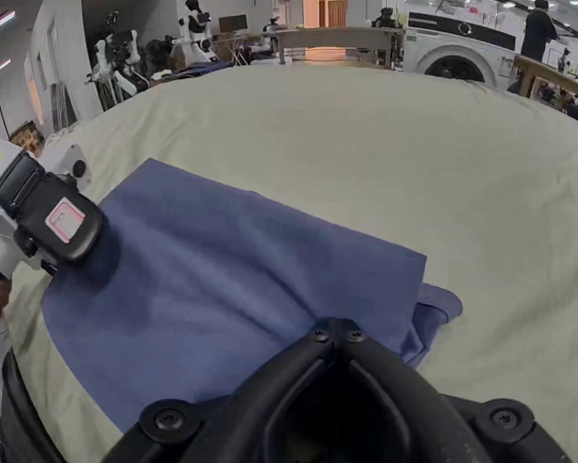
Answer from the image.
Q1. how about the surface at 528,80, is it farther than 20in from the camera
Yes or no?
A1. Yes

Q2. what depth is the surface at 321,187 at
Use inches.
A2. ~8.1in

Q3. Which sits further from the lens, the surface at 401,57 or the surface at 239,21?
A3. The surface at 239,21

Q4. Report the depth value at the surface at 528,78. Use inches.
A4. ~24.3in

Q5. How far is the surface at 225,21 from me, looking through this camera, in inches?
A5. ~142.2in

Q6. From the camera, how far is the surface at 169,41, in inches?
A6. ~115.5in

